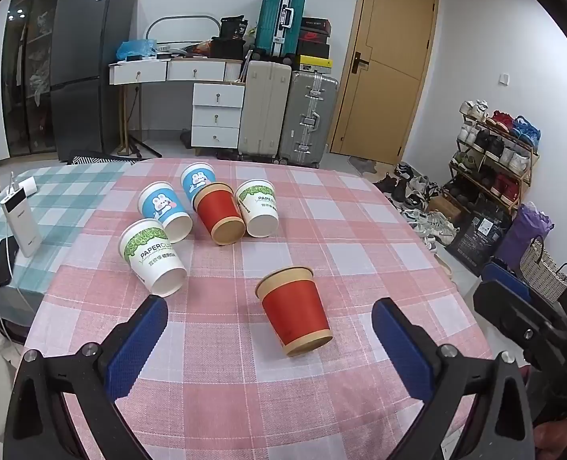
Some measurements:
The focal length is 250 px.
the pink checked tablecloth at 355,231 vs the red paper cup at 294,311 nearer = red paper cup
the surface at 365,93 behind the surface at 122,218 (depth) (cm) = 183
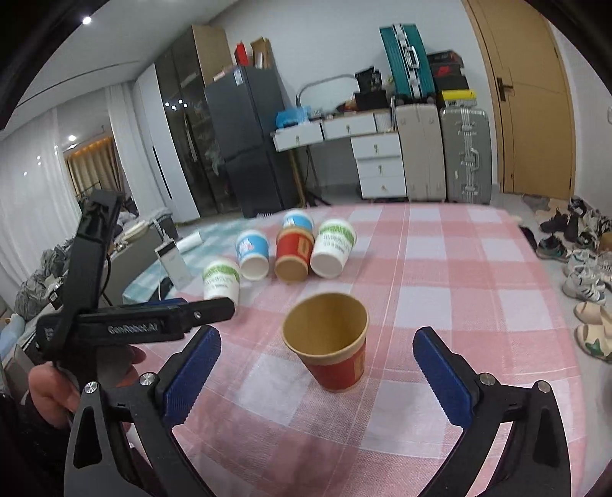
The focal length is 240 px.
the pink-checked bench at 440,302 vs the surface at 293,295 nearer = pink-checked bench at 440,302
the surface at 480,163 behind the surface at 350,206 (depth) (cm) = 58
